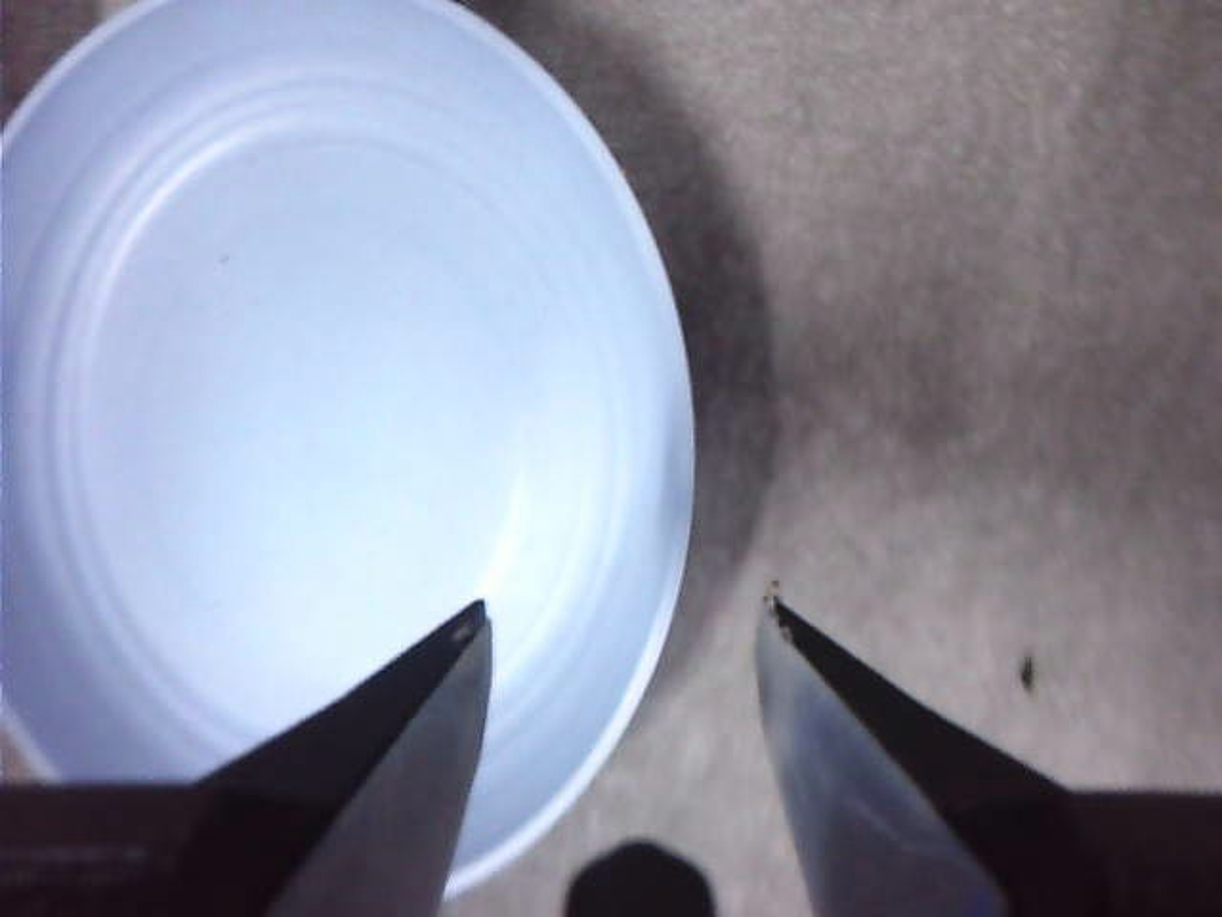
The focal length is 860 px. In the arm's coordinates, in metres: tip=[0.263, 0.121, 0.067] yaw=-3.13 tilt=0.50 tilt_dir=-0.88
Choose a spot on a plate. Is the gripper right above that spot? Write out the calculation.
Plate: pixel (289, 381)
Spot straight below the gripper: (720, 603)
Gap right in the picture ≈ -0.104 m
Gap up in the picture ≈ 0.048 m
Picture right, in the arm's axes = (cos(yaw), sin(yaw)) = (cos(-3.13), sin(-3.13)) = (-1.000, -0.012)
Picture up, in the arm's axes = (-sin(yaw), cos(yaw)) = (0.012, -1.000)
Move = gap right · picture right + gap up · picture up = -0.104 · (-1.000, -0.012) + 0.048 · (0.012, -1.000) = (0.105, -0.047) m
New position = tip + move = (0.263, 0.121) + (0.105, -0.047) = (0.368, 0.074) m
Distance to move = √(0.105² + (-0.047)²) = 0.115 m
Lined up (within 0.02 m)? 0.115 ≥ 0.02, so no
